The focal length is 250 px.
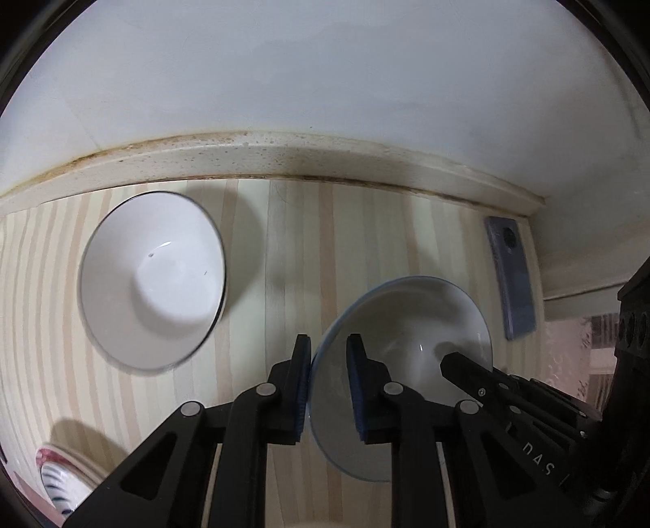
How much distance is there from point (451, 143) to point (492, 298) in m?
0.182

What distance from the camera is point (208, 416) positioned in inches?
2.58

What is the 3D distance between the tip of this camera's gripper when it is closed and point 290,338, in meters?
0.074

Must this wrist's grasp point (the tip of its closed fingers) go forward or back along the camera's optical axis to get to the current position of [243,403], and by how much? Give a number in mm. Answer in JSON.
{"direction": "back", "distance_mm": 62}

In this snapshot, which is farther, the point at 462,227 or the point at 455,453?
the point at 462,227

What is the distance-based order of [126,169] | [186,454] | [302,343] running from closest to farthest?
[186,454] → [302,343] → [126,169]

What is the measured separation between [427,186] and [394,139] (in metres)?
0.080

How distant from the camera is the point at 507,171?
225 mm

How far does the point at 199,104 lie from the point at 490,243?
13.31 inches

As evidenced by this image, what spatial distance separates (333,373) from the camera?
0.133 meters

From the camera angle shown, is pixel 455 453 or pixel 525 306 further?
pixel 525 306

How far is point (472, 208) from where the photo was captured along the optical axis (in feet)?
0.885

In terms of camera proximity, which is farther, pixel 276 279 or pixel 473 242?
pixel 473 242

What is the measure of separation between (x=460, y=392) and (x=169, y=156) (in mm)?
291

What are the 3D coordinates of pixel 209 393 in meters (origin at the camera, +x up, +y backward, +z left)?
(-0.098, -0.174, 0.096)

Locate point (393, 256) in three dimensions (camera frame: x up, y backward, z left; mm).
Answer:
(18, -230, -64)

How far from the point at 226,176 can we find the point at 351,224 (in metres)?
0.128

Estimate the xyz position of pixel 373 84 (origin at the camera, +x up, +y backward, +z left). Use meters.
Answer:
(0.131, -0.132, -0.033)

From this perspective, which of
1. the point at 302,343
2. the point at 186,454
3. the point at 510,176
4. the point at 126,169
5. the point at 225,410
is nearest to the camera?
the point at 186,454

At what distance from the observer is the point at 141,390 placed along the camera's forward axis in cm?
15.9

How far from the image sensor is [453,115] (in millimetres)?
155

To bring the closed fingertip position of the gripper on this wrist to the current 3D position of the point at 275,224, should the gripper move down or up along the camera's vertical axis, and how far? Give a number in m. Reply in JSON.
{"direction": "up", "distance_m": 0.079}

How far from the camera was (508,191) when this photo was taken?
249 mm

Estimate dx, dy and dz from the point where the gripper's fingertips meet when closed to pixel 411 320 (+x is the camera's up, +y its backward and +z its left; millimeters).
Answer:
(6, -20, -55)

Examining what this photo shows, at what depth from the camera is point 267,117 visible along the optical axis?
0.523 feet

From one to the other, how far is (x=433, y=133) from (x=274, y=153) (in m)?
0.142

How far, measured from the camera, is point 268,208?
21.3 centimetres
